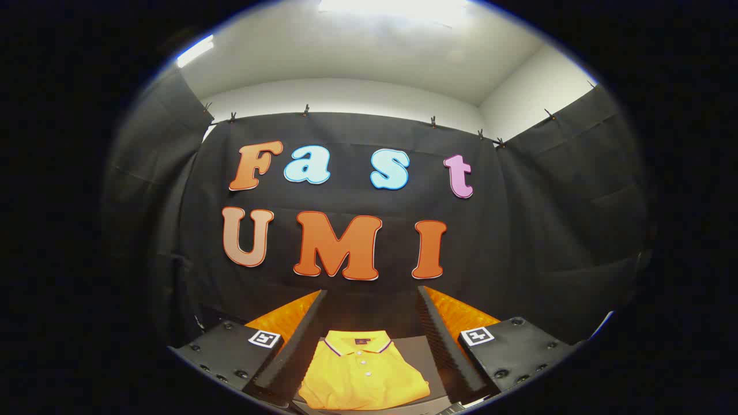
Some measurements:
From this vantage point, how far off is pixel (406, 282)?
Depth: 78.1cm.
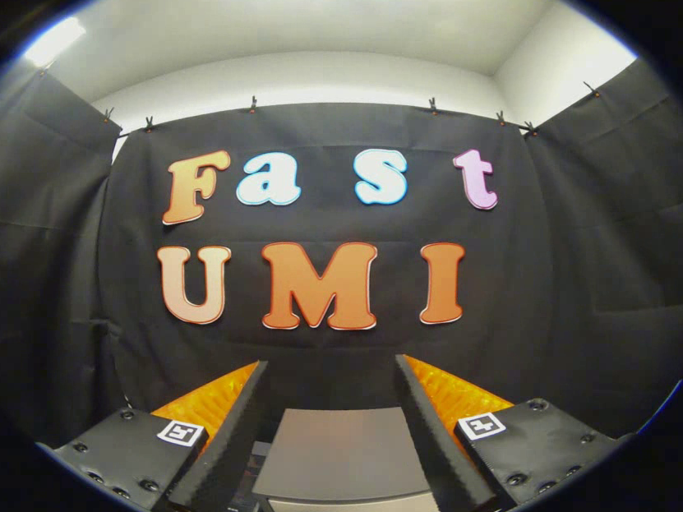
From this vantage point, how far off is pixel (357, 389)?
Depth: 61.1cm.
